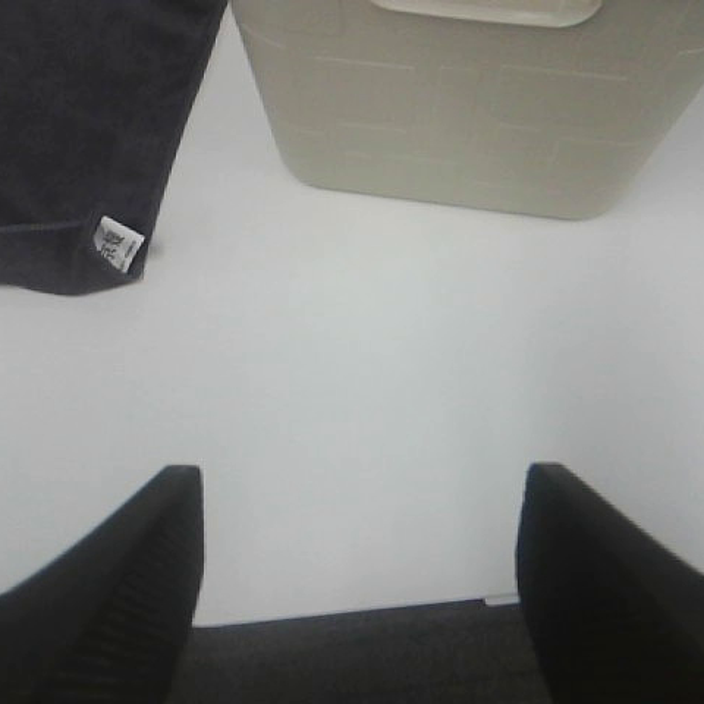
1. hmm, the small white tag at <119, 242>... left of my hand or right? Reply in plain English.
Left, judging by the image.
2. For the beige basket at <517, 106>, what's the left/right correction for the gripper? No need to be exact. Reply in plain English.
8 centimetres to the right, more or less.
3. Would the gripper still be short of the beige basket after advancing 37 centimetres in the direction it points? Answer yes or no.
no
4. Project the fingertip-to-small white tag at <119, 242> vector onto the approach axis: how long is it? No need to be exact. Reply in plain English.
Looks like 32 centimetres.
